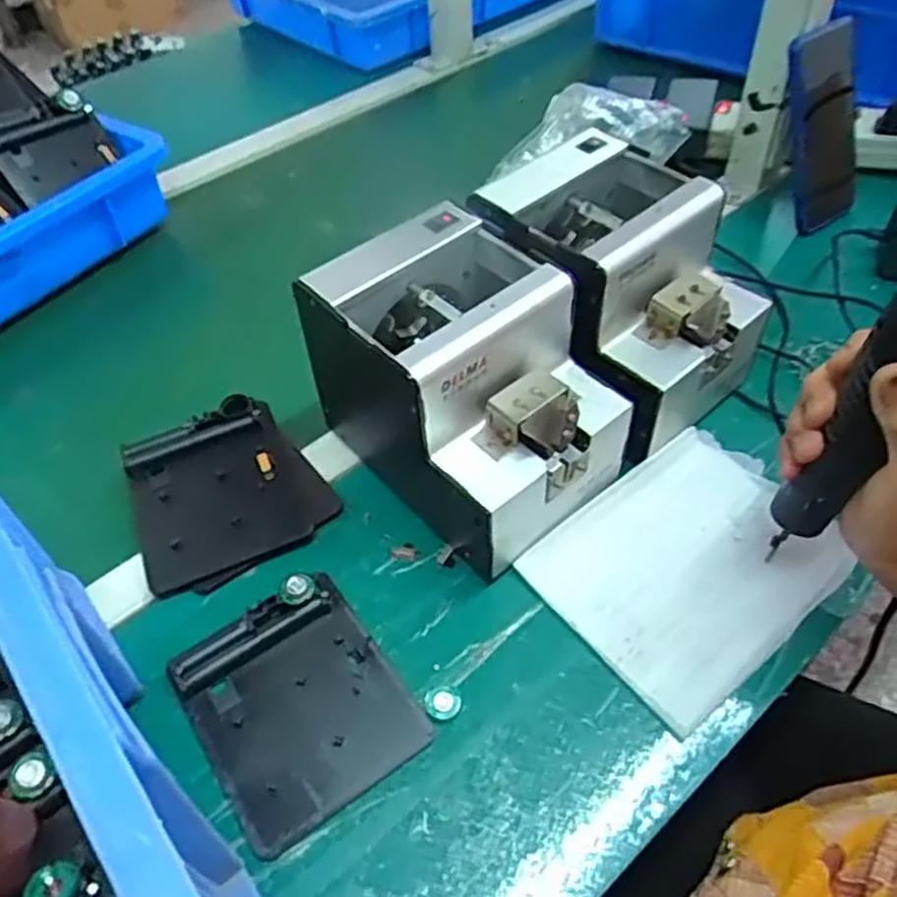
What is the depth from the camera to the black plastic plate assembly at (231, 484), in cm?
53.4
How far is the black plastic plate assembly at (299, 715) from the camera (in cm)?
43.9
